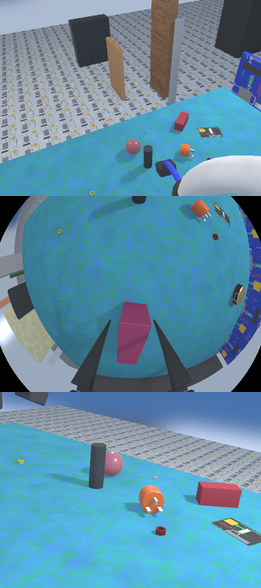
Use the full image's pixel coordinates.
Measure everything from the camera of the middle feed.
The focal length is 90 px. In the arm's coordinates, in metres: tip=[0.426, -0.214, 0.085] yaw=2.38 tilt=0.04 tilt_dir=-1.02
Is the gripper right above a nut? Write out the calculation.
Nut: pixel (60, 231)
Where the gripper would land: (132, 307)
Gap right in the image ≈ -0.190 m
Gap up in the image ≈ 0.206 m
Image right, in the arm's axes = (cos(yaw), sin(yaw)) = (cos(2.38), sin(2.38)) = (-0.724, 0.690)
Image up, in the arm's axes = (-sin(yaw), cos(yaw)) = (-0.690, -0.724)
Move = gap right · image right + gap up · image up = -0.190 · (-0.724, 0.690) + 0.206 · (-0.690, -0.724) = (-0.005, -0.280) m
Goal = tip + move = (0.426, -0.214) + (-0.005, -0.280) = (0.421, -0.494) m
Length of the move = √((-0.005)² + (-0.280)²) = 0.280 m
Lined up (within 0.02 m)? 0.280 ≥ 0.02, so no
